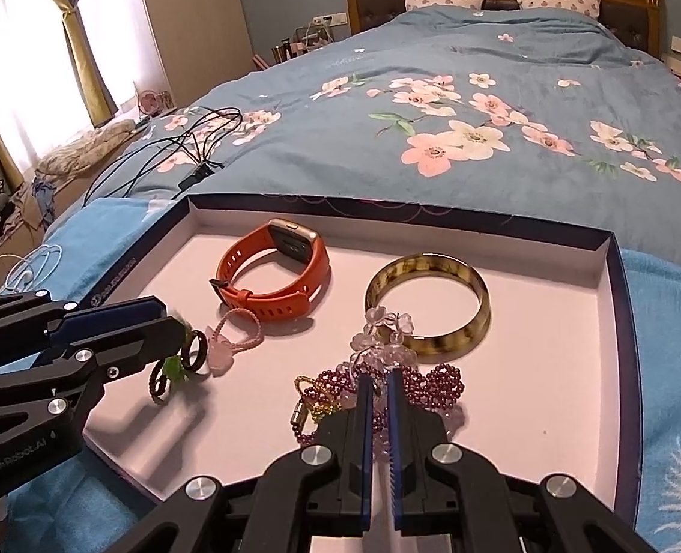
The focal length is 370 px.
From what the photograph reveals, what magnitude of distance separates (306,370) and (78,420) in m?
0.106

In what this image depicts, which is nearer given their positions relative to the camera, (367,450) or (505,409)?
(367,450)

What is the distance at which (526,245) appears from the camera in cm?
17.9

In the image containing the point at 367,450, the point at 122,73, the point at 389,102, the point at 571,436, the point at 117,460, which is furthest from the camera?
the point at 122,73

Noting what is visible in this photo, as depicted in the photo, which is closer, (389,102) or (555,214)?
(555,214)

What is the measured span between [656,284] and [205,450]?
0.250 metres

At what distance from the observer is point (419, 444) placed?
0.083 m

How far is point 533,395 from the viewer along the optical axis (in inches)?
5.31

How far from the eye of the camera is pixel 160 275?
0.255 metres

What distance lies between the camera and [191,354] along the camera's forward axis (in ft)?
0.622

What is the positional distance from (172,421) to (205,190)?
0.415 m

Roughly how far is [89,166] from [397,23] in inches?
71.30

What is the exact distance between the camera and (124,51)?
6.235 feet

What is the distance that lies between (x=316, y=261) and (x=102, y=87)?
2560 mm

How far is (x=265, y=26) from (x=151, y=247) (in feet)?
9.136

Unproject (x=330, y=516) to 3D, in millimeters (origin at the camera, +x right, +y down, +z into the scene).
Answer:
(-3, 48, 63)

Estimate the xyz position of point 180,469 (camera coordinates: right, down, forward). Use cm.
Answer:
(-7.6, 8.7, 14.2)

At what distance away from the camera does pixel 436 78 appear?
2.117 ft

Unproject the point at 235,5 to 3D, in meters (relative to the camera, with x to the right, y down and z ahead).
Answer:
(-0.843, -2.040, 2.147)

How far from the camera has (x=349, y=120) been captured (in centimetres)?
49.9

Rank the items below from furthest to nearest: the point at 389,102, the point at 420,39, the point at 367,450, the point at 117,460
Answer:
the point at 420,39 → the point at 389,102 → the point at 117,460 → the point at 367,450

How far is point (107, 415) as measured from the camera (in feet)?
0.559

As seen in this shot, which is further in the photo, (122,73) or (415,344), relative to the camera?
(122,73)
